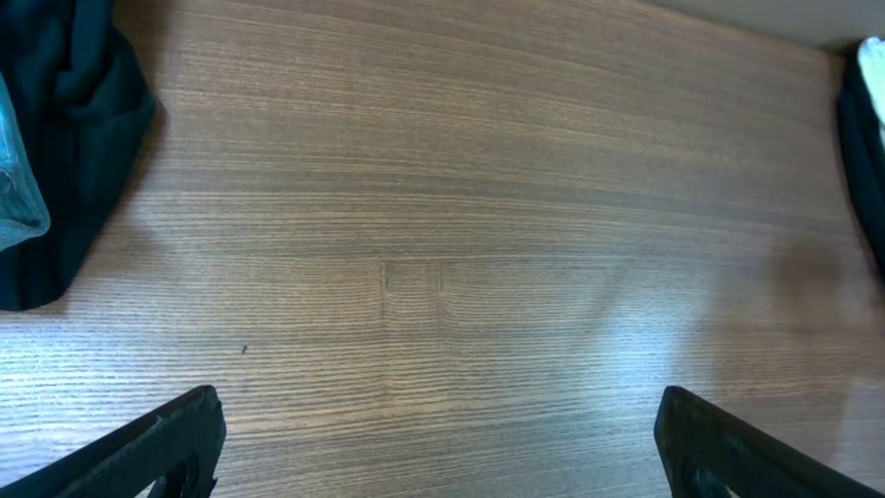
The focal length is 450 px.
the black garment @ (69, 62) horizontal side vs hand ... left
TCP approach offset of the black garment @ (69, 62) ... 178 millimeters
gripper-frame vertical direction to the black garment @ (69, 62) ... up
